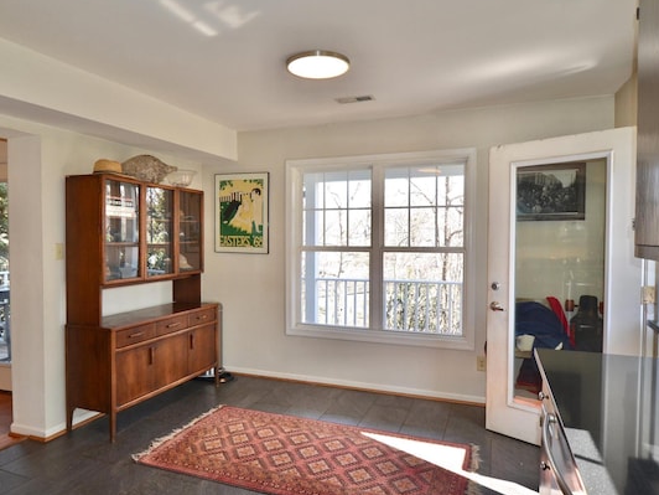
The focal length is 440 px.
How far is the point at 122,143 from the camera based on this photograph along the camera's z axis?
354 centimetres

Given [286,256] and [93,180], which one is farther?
[286,256]

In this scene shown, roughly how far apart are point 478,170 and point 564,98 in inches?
30.7

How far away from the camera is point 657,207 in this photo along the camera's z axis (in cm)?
133

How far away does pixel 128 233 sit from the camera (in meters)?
3.28

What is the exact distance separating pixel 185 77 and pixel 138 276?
1.52 meters

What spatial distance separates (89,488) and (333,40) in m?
2.78

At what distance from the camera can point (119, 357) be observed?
9.83 ft

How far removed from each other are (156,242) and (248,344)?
1.41 m

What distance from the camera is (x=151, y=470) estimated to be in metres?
2.59

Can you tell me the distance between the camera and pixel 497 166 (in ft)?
10.2

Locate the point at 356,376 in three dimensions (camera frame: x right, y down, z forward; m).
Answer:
(0.24, 1.18, 4.03)

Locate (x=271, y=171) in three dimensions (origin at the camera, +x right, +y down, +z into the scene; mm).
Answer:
(-560, -732, 4246)

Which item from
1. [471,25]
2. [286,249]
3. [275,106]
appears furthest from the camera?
[286,249]

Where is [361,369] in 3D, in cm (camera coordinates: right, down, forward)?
(28, 110, 401)

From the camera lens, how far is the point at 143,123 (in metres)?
3.16

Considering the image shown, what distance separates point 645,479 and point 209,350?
3.54 meters

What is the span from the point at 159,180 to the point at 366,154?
1782 millimetres

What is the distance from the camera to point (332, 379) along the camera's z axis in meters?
4.10

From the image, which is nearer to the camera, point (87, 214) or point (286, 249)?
point (87, 214)

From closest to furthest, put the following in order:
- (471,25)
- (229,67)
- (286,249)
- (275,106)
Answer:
1. (471,25)
2. (229,67)
3. (275,106)
4. (286,249)

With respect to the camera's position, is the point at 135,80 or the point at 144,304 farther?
the point at 144,304

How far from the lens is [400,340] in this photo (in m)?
3.84
